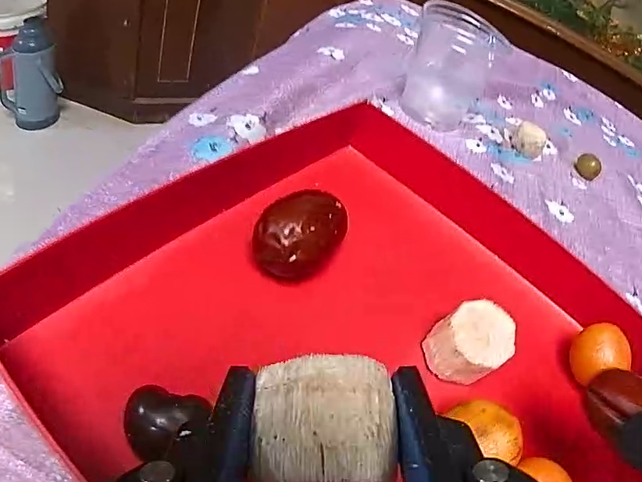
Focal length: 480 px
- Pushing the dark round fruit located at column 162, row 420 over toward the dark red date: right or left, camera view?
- right
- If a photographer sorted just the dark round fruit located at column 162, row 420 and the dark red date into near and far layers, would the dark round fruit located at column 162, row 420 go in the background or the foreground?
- the foreground
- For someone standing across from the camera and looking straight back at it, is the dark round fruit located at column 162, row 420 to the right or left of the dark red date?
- right
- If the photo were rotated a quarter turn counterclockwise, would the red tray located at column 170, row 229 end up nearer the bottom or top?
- bottom
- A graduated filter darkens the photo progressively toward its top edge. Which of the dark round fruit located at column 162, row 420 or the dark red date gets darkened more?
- the dark red date
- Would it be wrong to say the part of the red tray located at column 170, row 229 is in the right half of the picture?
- yes
